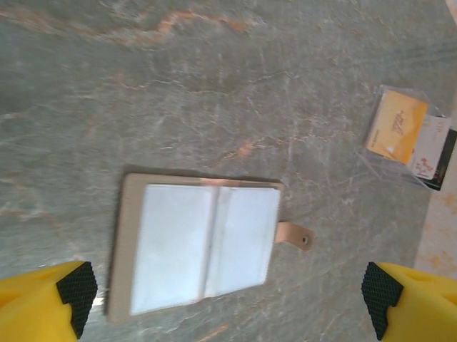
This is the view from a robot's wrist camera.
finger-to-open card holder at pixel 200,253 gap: 13 cm
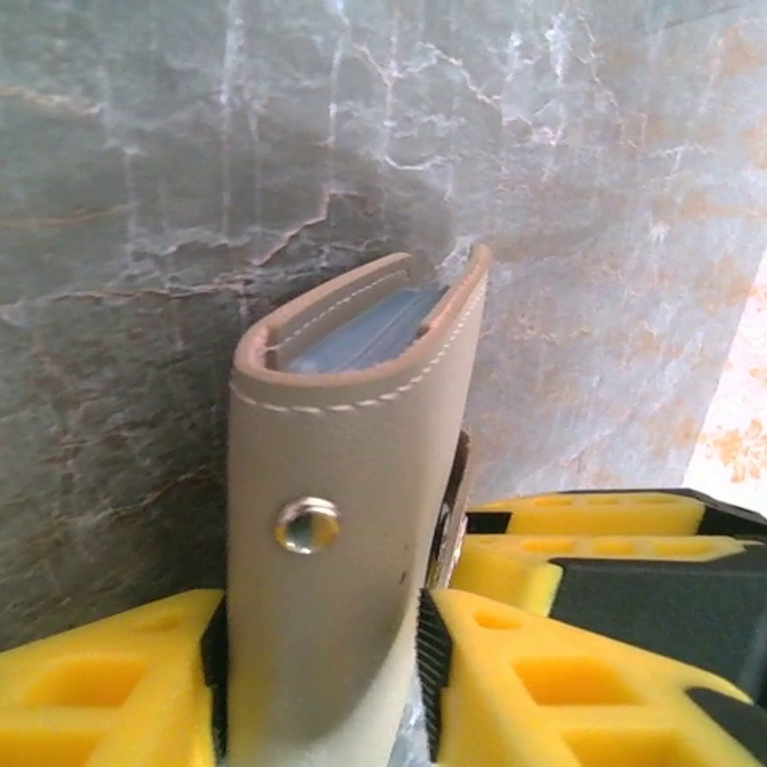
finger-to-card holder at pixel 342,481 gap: 4 cm
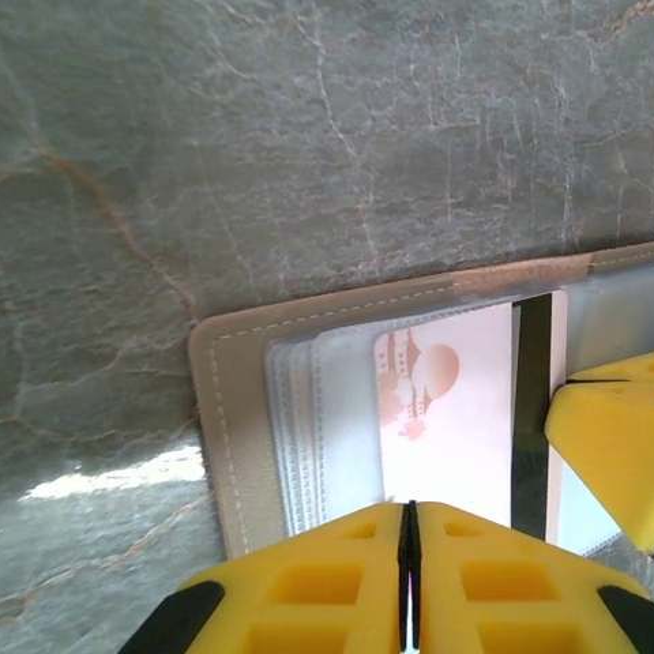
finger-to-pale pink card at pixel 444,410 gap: 4 cm
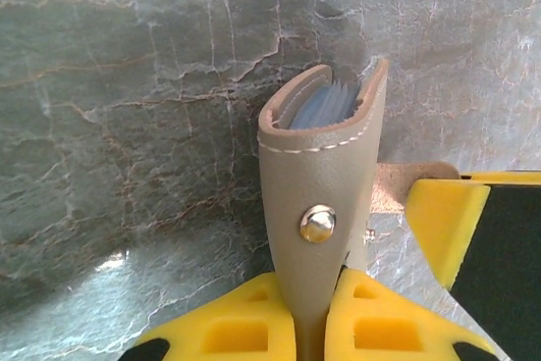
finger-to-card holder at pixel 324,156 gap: 4 cm
